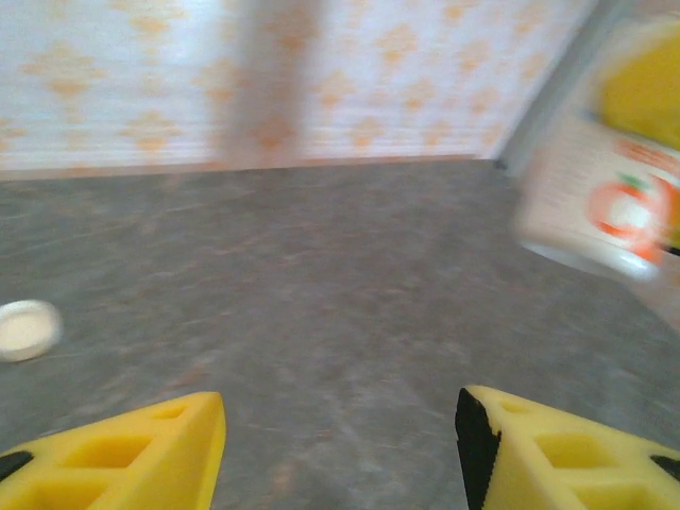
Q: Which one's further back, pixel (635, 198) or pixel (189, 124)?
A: Pixel (189, 124) is more distant.
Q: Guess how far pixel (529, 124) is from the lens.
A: Around 743 mm.
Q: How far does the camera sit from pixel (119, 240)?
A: Somewhere near 383 mm.
